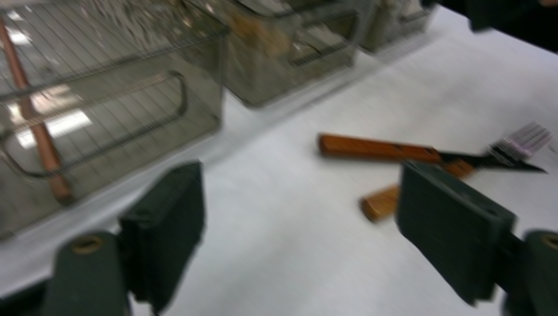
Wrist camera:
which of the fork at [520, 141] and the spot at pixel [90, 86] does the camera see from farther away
The fork at [520, 141]
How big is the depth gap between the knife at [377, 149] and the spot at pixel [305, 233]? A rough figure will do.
Around 4 centimeters
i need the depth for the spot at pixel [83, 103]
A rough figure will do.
Around 12 centimeters
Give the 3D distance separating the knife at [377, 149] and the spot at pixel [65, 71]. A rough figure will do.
Around 25 centimeters
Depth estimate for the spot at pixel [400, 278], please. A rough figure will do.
Around 16 centimeters
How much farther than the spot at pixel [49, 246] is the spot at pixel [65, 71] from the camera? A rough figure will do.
Around 9 centimeters
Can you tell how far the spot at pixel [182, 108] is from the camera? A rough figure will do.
Around 17 centimeters
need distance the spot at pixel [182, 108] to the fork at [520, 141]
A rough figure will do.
Around 30 centimeters
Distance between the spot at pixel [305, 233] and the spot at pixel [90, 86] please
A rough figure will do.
Around 13 centimeters
